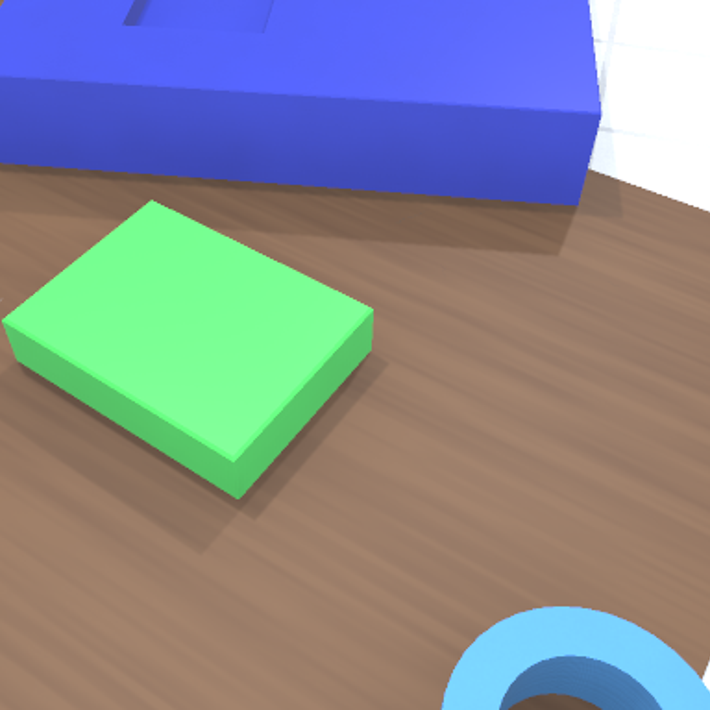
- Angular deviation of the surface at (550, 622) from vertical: 90°
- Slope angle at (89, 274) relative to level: 0°
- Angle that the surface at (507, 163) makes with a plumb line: 0°
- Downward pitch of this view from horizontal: 49°
